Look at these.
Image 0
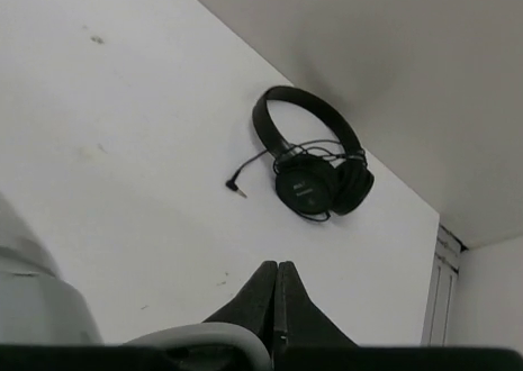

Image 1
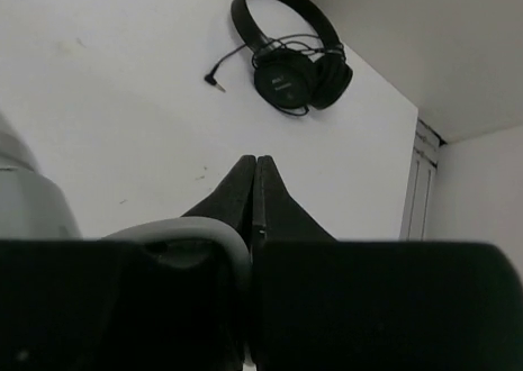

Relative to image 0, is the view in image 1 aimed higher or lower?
lower
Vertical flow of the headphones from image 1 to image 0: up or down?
down
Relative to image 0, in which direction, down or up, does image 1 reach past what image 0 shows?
down
